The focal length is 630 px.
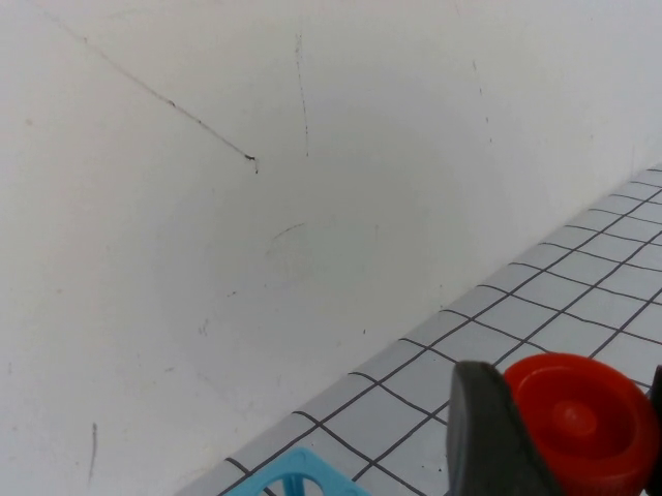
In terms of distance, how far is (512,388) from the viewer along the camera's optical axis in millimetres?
112

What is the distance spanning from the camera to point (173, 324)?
0.30 m

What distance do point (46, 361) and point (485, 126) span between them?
1.084 ft

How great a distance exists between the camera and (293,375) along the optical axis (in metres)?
0.36

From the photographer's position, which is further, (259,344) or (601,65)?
(601,65)

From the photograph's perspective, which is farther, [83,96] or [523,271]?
[523,271]

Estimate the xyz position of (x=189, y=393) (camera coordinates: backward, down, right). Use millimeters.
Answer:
(-313, 69, -71)

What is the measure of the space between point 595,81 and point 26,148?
49.2cm

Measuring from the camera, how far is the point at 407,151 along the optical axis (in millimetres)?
398

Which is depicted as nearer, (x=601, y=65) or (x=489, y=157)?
(x=489, y=157)

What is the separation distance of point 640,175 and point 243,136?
1.823 feet

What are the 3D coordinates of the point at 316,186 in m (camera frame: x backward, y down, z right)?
(-0.347, -0.038, -0.010)

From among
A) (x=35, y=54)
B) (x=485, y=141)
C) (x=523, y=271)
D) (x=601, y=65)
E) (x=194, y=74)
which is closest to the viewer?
(x=35, y=54)

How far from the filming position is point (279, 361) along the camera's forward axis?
35.4cm

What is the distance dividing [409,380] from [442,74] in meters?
0.20

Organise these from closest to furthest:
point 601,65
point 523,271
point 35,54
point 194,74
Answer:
point 35,54 < point 194,74 < point 523,271 < point 601,65

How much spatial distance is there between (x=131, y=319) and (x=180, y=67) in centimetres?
11.3

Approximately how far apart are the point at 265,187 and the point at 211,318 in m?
0.07

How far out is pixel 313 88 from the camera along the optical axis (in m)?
0.33

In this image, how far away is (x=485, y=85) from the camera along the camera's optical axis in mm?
445

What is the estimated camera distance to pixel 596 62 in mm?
559

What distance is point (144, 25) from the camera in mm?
260

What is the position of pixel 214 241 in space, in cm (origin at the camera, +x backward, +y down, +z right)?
(-30.6, -0.6, -5.8)
